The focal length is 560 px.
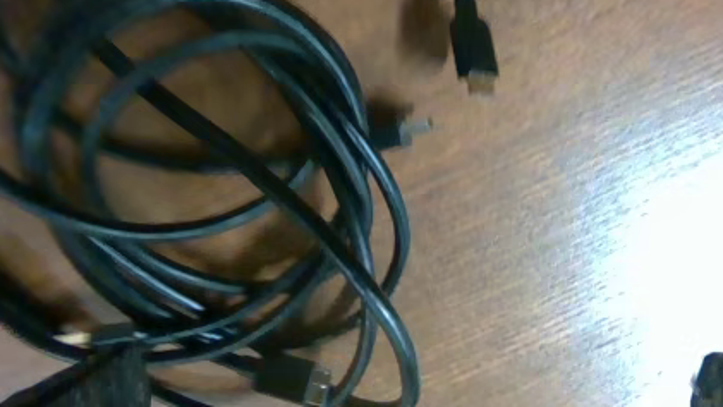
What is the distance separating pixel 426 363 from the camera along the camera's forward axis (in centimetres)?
23.6

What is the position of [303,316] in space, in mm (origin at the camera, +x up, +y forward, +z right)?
(-46, 235, -23)

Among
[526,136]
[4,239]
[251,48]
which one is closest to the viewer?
[251,48]

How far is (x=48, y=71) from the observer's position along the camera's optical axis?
0.206 m

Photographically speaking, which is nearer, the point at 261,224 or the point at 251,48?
the point at 251,48

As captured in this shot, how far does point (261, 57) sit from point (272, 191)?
0.047 m

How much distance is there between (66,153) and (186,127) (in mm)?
64

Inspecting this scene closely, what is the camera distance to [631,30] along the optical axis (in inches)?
8.10

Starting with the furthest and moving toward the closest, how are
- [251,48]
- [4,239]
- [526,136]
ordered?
[4,239] → [526,136] → [251,48]

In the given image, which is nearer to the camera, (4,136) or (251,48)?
(251,48)

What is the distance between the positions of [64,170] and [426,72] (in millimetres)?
146

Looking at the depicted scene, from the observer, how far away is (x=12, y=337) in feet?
0.803

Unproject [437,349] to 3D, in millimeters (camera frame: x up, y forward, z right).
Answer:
(-61, 235, 32)

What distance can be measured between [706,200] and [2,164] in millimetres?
282

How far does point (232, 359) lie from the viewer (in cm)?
23.5

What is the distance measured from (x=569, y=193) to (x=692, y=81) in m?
0.067

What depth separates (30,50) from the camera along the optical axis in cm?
22.0

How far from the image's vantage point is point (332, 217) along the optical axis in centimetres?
22.6

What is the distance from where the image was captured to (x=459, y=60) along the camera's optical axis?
0.679 feet

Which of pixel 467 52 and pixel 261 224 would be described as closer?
pixel 467 52

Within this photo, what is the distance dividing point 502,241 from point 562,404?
7.8cm

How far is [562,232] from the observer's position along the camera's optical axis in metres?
0.222

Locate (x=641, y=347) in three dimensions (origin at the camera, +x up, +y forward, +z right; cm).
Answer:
(-6.2, 23.0, 12.0)
